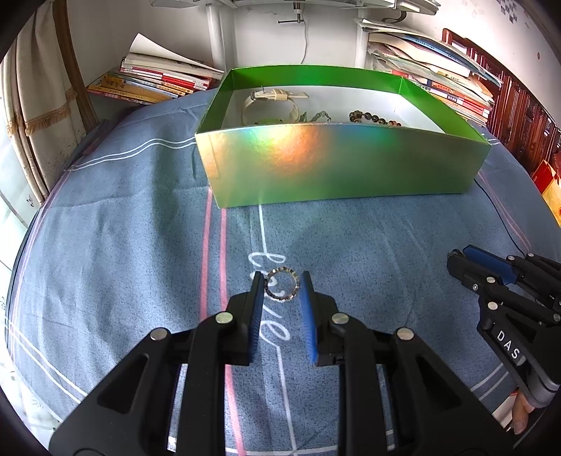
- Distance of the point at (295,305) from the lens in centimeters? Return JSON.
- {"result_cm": 12.8}
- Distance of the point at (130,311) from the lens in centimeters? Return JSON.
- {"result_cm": 12.1}
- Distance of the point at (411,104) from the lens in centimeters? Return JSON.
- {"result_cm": 24.7}
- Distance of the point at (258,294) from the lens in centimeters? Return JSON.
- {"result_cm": 9.9}
